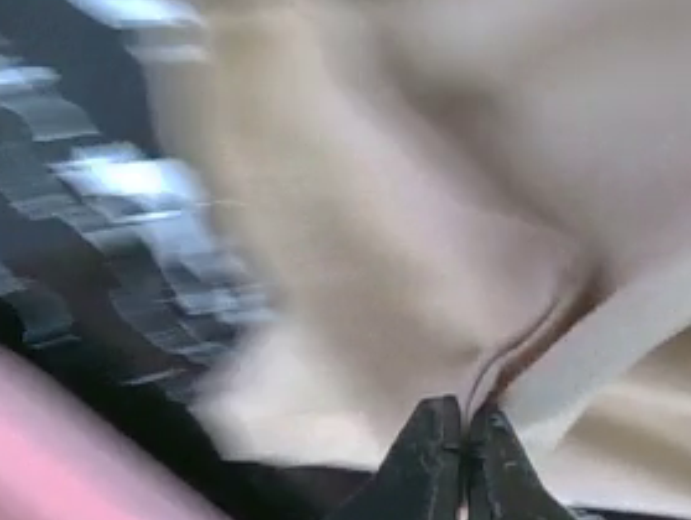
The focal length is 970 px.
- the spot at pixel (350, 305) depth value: 22.9 cm
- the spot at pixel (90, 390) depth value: 35.8 cm
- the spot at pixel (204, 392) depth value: 32.0 cm
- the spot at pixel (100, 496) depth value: 33.2 cm
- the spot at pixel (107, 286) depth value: 31.7 cm
